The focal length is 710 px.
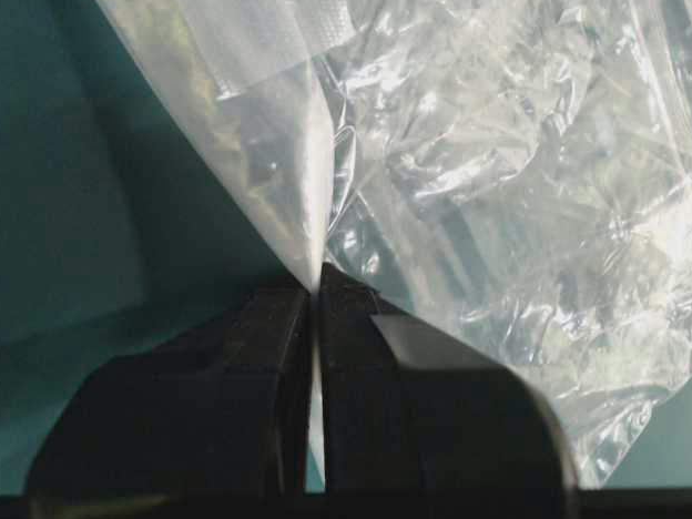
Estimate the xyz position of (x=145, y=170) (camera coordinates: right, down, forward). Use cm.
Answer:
(-3.5, -1.6, 12.3)

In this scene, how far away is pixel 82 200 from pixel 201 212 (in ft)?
0.09

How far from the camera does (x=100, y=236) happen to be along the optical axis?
4.69 inches

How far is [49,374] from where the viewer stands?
11.7 cm

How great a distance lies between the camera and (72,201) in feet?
0.38

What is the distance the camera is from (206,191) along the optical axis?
152mm

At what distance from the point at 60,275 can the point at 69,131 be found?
24 mm

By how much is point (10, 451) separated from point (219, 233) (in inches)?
2.21

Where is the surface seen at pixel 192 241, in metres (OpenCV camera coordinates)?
(-0.028, -0.003, 0.129)

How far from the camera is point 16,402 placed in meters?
0.12

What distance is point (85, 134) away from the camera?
116 millimetres

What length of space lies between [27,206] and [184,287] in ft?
0.10

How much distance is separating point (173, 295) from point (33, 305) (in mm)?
24

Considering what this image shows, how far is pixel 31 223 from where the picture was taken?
0.369 ft

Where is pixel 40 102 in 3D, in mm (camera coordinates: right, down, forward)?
(-49, -25, 112)

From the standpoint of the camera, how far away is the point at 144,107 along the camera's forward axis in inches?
5.60

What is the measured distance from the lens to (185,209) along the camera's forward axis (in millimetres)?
128
